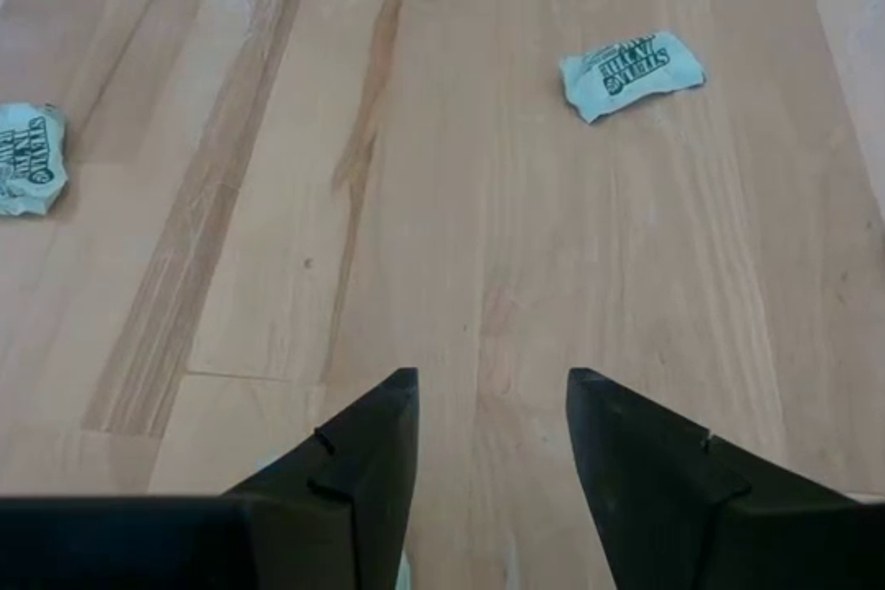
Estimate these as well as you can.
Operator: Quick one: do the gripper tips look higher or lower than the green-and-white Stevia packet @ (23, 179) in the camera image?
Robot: lower
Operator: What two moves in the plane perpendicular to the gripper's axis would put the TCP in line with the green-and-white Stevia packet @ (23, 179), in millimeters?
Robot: left: 166; up: 29
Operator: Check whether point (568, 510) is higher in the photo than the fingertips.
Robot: no
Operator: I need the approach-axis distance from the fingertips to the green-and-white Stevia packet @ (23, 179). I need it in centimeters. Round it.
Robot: 10
